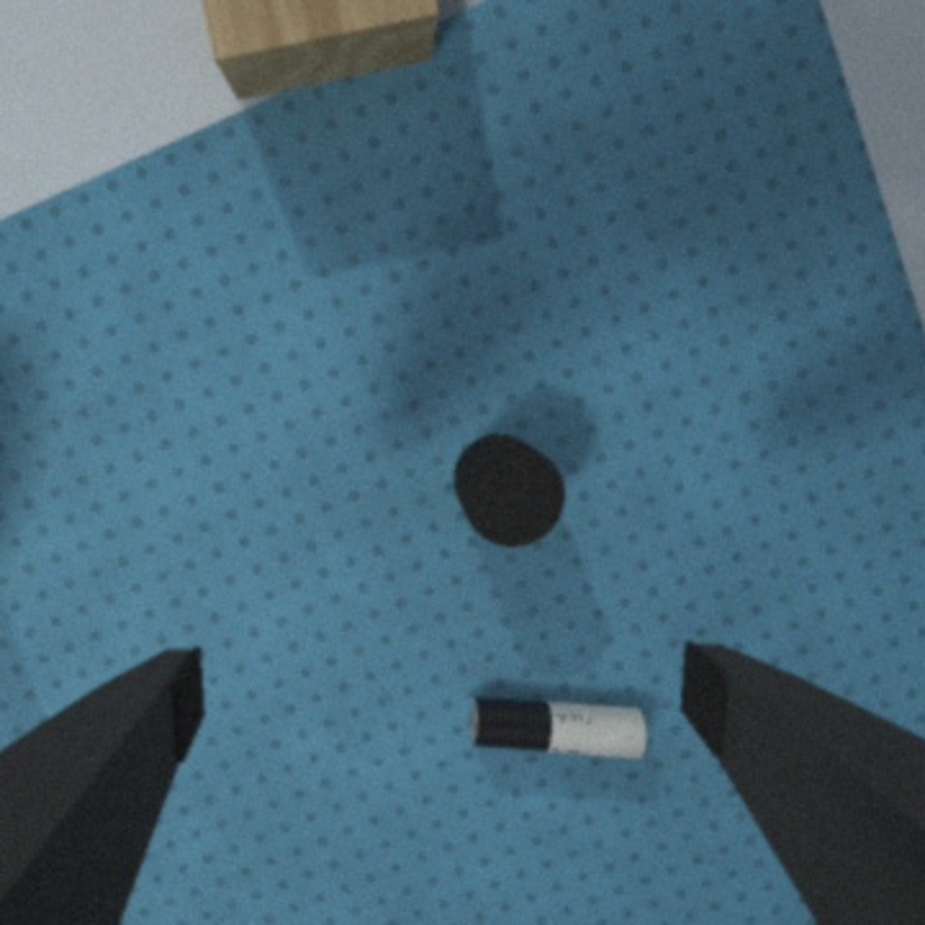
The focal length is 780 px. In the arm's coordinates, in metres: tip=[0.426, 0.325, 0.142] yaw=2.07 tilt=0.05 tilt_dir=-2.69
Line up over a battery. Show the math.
Battery: pixel (556, 728)
Where the gripper would land: (420, 552)
Offset right in the picture ≈ 0.038 m
Offset up in the picture ≈ -0.049 m
Picture right, in the arm's axes = (cos(yaw), sin(yaw)) = (cos(2.07), sin(2.07)) = (-0.479, 0.878)
Picture up, in the arm's axes = (-sin(yaw), cos(yaw)) = (-0.878, -0.479)
Move = offset right × picture right + offset up × picture up = 0.038 × (-0.479, 0.878) + (-0.049) × (-0.878, -0.479) = (0.025, 0.057) m
Target = tip + move = (0.426, 0.325) + (0.025, 0.057) = (0.451, 0.382) m
Length of the move = √(0.025² + 0.057²) = 0.062 m
Lined up before the move (within 0.02 m)? 0.062 ≥ 0.02, so no
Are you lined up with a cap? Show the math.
Cap: pixel (507, 489)
Where the gripper would land: (420, 552)
Offset right in the picture ≈ 0.021 m
Offset up in the picture ≈ 0.024 m
Picture right, in the arm's axes = (cos(yaw), sin(yaw)) = (cos(2.07), sin(2.07)) = (-0.479, 0.878)
Picture up, in the arm's axes = (-sin(yaw), cos(yaw)) = (-0.878, -0.479)
Move = offset right × picture right + offset up × picture up = 0.021 × (-0.479, 0.878) + 0.024 × (-0.878, -0.479) = (-0.031, 0.007) m
Target = tip + move = (0.426, 0.325) + (-0.031, 0.007) = (0.395, 0.332) m
Length of the move = √((-0.031)² + 0.007²) = 0.032 m
Lined up (within 0.02 m)? 0.032 ≥ 0.02, so no
